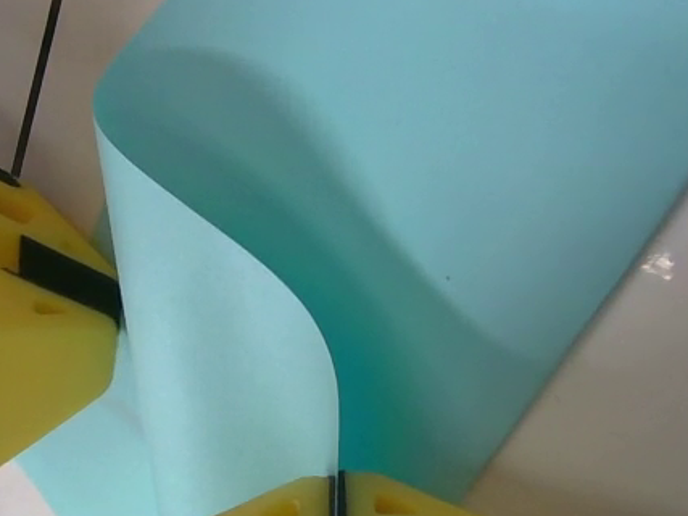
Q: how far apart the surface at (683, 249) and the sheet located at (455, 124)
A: Straight line: 3.5 cm.
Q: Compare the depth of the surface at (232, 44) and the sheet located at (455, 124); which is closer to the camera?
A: The sheet located at (455, 124) is closest.
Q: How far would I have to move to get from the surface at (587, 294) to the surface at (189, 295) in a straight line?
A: About 5.9 cm.
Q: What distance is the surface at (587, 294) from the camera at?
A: Somewhere near 8.5 cm.
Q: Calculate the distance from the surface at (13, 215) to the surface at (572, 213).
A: 10.8 cm
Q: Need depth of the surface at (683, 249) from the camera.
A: The surface at (683, 249) sits about 7.9 cm away.
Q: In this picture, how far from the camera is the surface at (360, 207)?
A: The depth is 10.3 cm.
